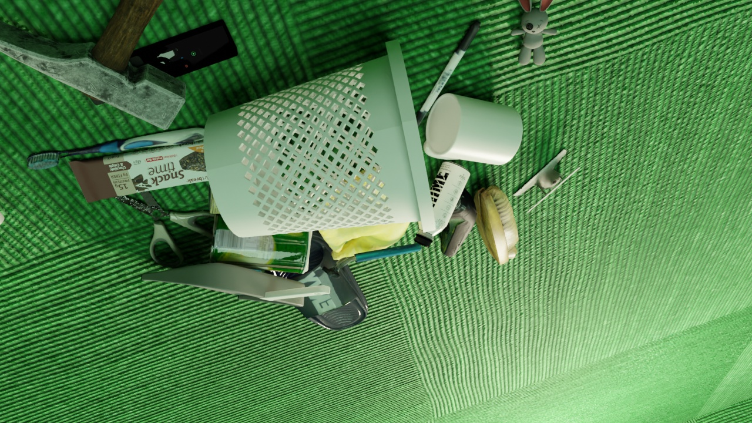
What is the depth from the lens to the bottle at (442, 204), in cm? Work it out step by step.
Edge pixels: (458, 164), (422, 245)
Physical span across the view ≈ 11.9 cm
Apparent span = √((458 - 422)² + (245 - 164)²) = 89 px
Focal length ≈ 540 px
Distance from the camera = focal length × physical span / apparent span = 540 × 11.9 / 89 = 72.2 cm
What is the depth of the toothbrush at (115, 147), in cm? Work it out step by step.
Edge pixels: (27, 163), (204, 133)
Physical span across the view ≈ 19.1 cm
Apparent span = √((204 - 27)² + (163 - 133)²) = 180 px
Distance from the camera = focal length × physical span / apparent span = 540 × 19.1 / 180 = 57.3 cm
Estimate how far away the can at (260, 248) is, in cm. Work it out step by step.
Edge pixels: (213, 237), (309, 253)
Physical span across the view ≈ 12.3 cm
Apparent span = √((309 - 213)² + (253 - 237)²) = 97 px
Distance from the camera = focal length × physical span / apparent span = 540 × 12.3 / 97 = 68.5 cm
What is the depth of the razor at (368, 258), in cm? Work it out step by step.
Edge pixels: (326, 271), (418, 243)
Physical span across the view ≈ 13.2 cm
Apparent span = √((418 - 326)² + (271 - 243)²) = 96 px
Distance from the camera = focal length × physical span / apparent span = 540 × 13.2 / 96 = 74.2 cm
